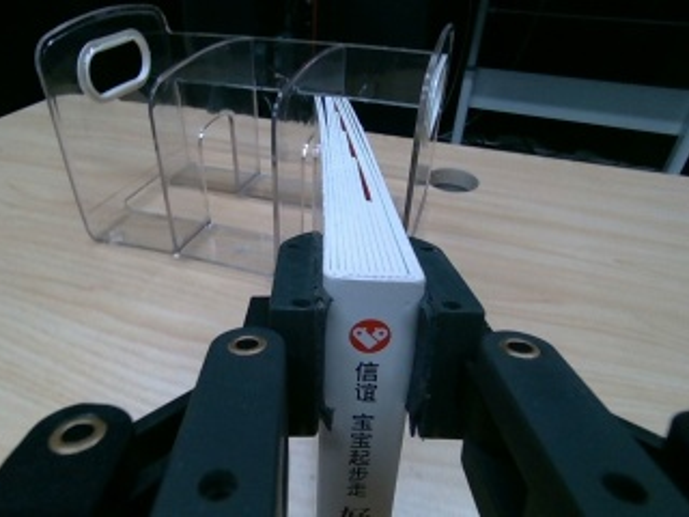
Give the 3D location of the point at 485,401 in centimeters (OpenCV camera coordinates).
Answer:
(2.1, 2.2, 7.2)

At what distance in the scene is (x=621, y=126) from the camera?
1.661 m

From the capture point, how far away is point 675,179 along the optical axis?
0.466m

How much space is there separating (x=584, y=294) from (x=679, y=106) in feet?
5.425

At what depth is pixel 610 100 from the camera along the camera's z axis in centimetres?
163.1

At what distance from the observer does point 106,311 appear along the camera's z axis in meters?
0.292

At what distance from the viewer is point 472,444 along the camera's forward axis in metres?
0.077

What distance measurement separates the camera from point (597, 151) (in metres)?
1.947

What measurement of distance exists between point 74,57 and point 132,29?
64 millimetres

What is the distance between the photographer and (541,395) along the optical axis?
6.3 cm

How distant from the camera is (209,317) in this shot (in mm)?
291

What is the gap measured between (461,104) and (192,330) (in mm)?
1706

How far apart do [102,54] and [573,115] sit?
1.715 metres

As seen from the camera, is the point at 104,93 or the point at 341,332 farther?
the point at 104,93

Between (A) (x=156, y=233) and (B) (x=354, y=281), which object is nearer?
(B) (x=354, y=281)

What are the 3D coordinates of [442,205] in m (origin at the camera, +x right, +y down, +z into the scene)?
(0.084, -0.046, 0.411)

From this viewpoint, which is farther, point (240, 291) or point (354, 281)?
point (240, 291)

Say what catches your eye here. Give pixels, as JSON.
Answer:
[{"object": "clear plastic divided rack", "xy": [229, 162]}]
